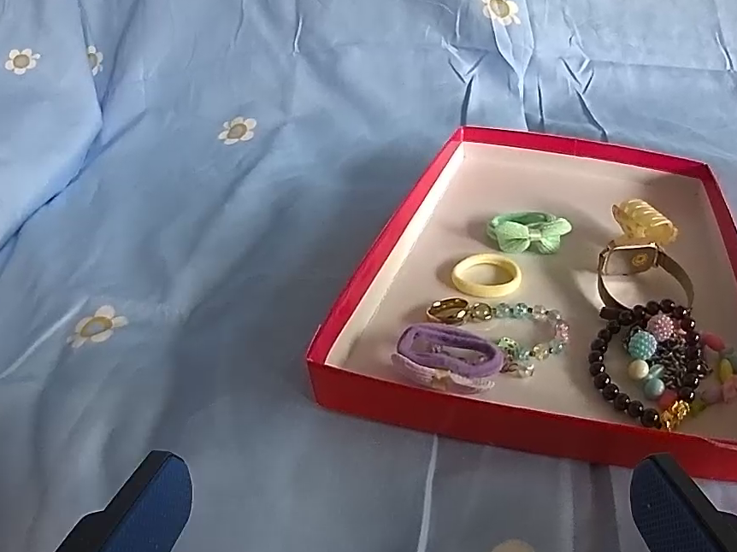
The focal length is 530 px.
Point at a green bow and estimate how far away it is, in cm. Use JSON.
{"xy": [518, 232], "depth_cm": 30.6}
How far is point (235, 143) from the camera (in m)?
0.535
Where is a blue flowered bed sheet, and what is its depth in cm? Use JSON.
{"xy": [81, 139], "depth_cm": 56.5}
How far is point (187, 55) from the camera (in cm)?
57.5
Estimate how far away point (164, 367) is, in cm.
29.0
